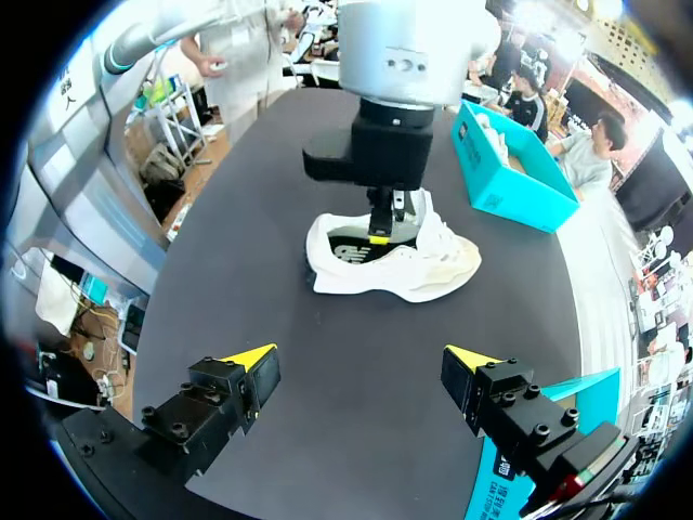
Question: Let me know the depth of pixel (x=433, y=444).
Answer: approximately 25.8 centimetres

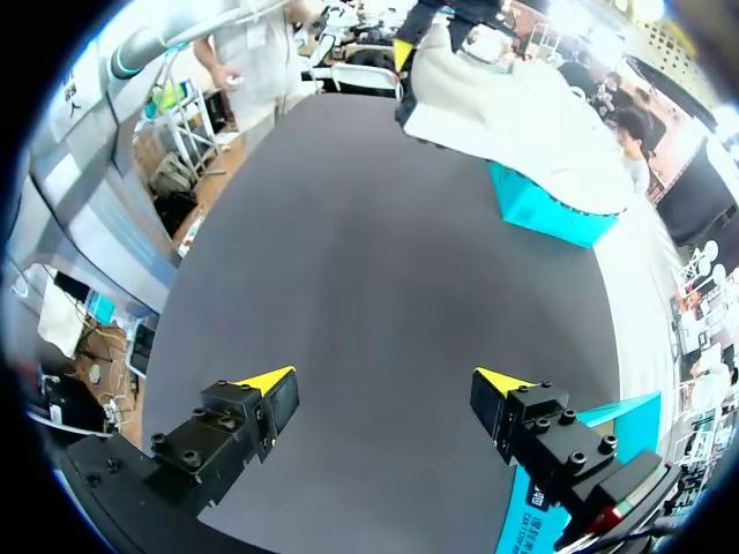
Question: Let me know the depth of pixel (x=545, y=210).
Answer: approximately 42.0 centimetres

